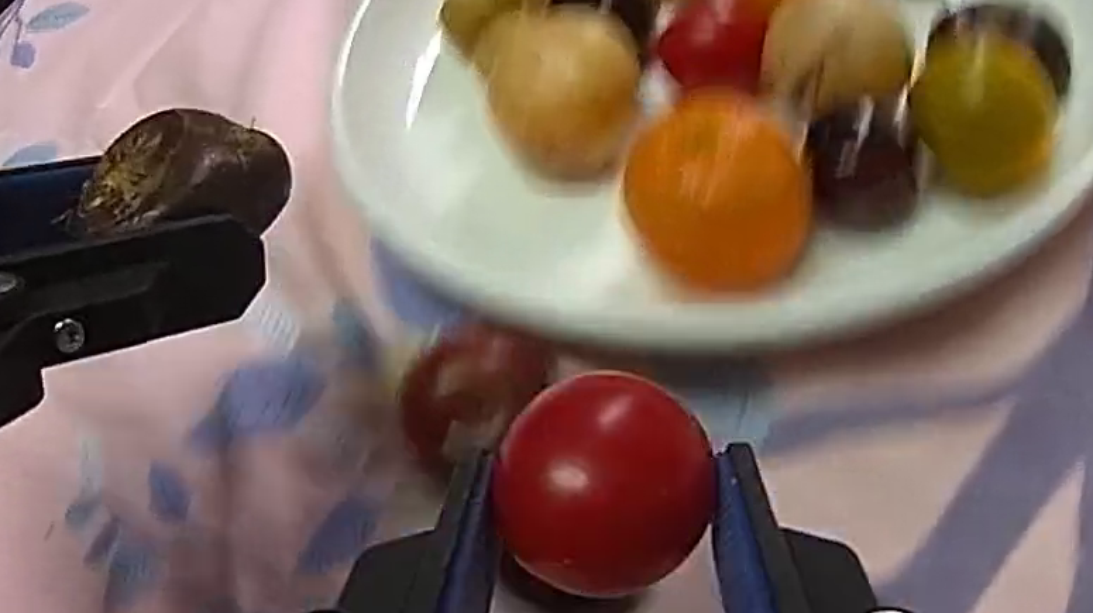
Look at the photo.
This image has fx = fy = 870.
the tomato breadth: 3cm
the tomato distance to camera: 11cm
